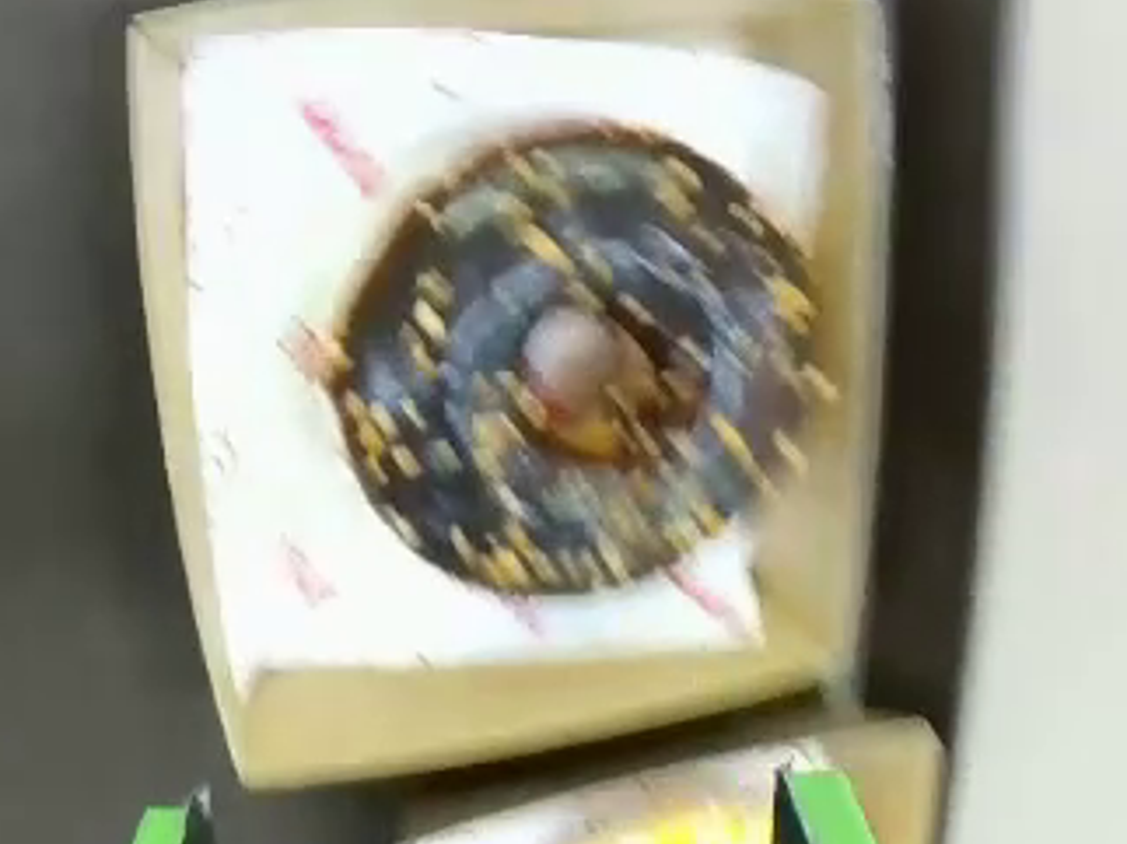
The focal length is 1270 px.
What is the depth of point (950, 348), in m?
0.27
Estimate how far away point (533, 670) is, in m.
0.27
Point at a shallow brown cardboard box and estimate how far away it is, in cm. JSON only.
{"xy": [306, 723], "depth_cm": 25.4}
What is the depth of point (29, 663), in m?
0.26
